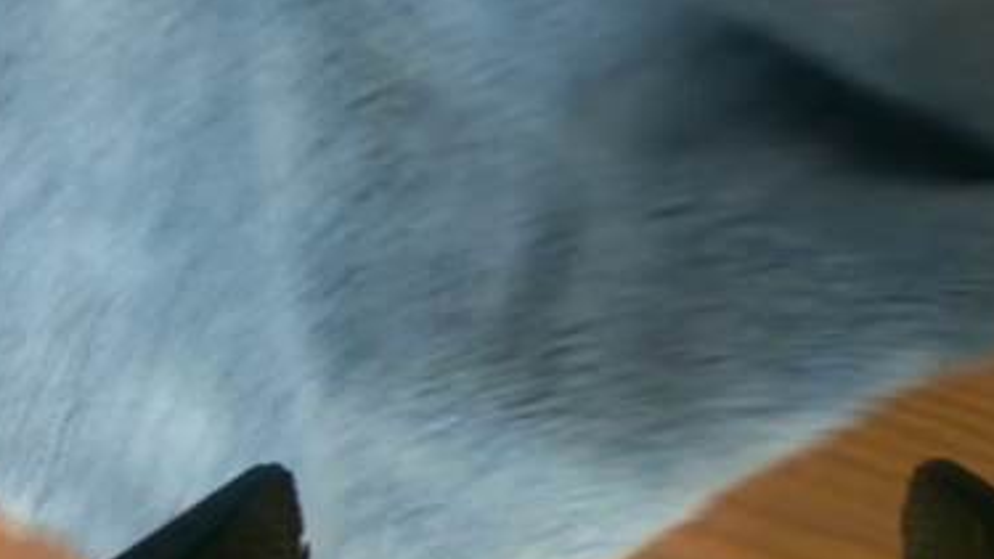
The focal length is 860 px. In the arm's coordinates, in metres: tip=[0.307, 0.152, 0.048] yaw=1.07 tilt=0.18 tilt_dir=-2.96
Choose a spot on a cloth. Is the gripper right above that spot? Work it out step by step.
Cloth: pixel (436, 120)
Going straight down, the gripper lands at: (631, 314)
Offset right in the image ≈ -0.034 m
Offset up in the image ≈ 0.033 m
Image right, in the arm's axes = (cos(yaw), sin(yaw)) = (cos(1.07), sin(1.07)) = (0.480, 0.877)
Image up, in the arm's axes = (-sin(yaw), cos(yaw)) = (-0.877, 0.480)
Move = offset right * image right + offset up * image up = -0.034 * (0.480, 0.877) + 0.033 * (-0.877, 0.480) = (-0.045, -0.014) m
Target = tip + move = (0.307, 0.152) + (-0.045, -0.014) = (0.262, 0.138) m
Distance to move = sqrt((-0.045)^2 + (-0.014)^2) = 0.047 m
Lined up (within 0.02 m)? 0.047 >= 0.02, so no
